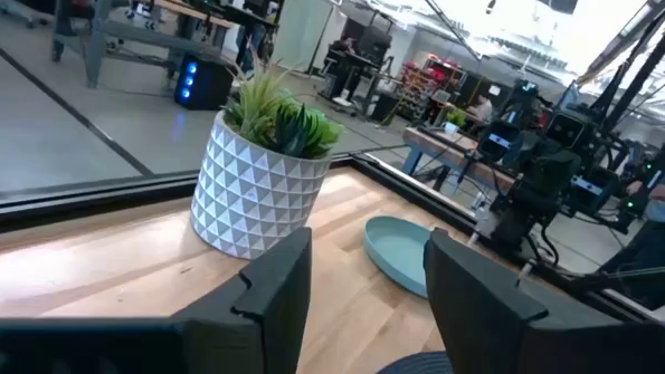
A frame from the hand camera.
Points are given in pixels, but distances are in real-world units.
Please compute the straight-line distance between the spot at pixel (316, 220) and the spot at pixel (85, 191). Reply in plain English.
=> Just about 0.286 metres.
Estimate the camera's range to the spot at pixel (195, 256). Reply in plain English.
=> Approximately 0.361 metres.
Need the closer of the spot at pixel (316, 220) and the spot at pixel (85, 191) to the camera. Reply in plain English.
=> Should be the spot at pixel (85, 191).
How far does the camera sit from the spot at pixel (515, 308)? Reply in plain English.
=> About 0.062 metres.
